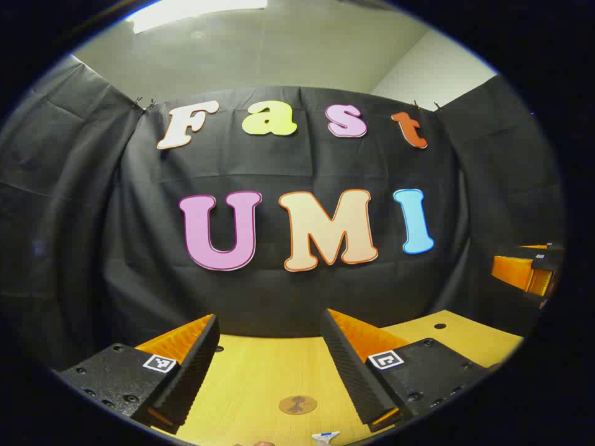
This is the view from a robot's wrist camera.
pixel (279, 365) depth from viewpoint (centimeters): 43.5
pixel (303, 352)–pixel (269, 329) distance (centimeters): 17.2
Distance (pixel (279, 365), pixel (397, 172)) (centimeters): 92.7
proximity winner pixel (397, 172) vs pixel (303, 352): pixel (303, 352)
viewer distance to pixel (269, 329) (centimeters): 63.4
